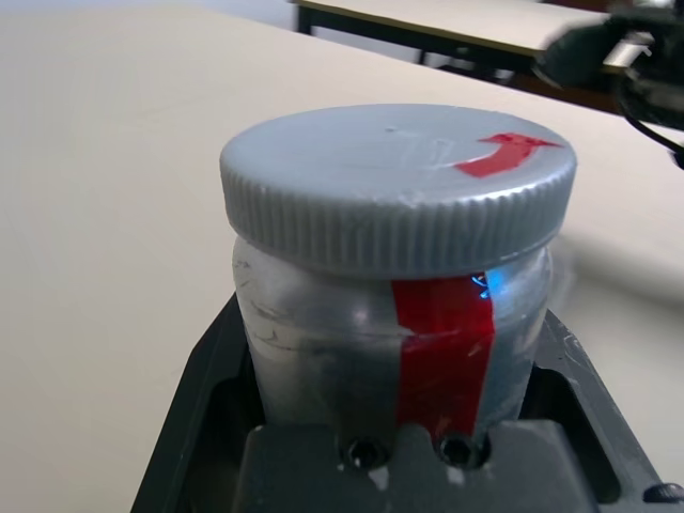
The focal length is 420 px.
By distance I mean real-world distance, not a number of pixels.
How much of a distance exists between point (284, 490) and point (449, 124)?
7.0 cm

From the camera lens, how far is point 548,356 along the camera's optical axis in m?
0.079

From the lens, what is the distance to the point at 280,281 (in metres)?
0.065

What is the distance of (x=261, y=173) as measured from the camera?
0.200 feet

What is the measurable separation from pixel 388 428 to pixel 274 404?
22mm

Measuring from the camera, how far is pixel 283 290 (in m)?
0.065

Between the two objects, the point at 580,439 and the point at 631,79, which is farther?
the point at 631,79

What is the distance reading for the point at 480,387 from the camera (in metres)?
0.068

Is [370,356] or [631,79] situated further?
[631,79]

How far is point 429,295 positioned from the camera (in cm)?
6.1

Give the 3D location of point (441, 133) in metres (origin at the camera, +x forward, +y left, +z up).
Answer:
(0.079, -0.018, 0.023)

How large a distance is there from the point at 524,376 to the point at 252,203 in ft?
0.180

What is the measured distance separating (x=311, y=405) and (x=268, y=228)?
32mm

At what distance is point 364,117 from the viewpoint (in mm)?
88

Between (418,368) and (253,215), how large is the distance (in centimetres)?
3.4

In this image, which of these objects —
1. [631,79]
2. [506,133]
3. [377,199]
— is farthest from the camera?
[631,79]

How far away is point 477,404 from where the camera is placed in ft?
0.226

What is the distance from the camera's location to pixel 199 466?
0.068 m

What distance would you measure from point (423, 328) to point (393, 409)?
0.052 ft

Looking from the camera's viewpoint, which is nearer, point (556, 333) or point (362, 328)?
point (362, 328)

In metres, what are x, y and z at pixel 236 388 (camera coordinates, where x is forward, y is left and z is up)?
(0.080, 0.020, -0.025)

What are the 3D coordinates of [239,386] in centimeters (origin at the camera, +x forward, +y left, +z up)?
(8.0, 2.0, -2.4)

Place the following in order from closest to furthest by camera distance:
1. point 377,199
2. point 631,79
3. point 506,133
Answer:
point 377,199 < point 506,133 < point 631,79
